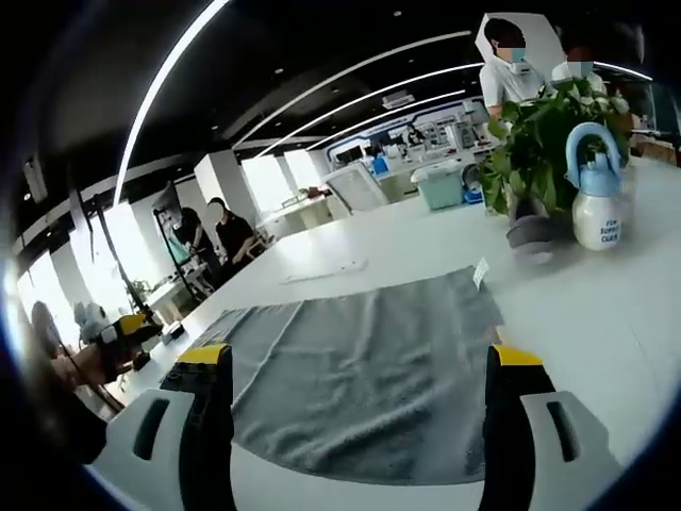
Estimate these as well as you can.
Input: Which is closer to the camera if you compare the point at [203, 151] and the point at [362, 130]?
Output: The point at [203, 151]
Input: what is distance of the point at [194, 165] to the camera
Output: 3.73 meters
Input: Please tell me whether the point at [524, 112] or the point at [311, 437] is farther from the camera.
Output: The point at [524, 112]
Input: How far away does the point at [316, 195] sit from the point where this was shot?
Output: 4.03 meters
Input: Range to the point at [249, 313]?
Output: 0.53 meters
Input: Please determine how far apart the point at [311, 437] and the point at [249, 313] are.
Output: 0.41 meters
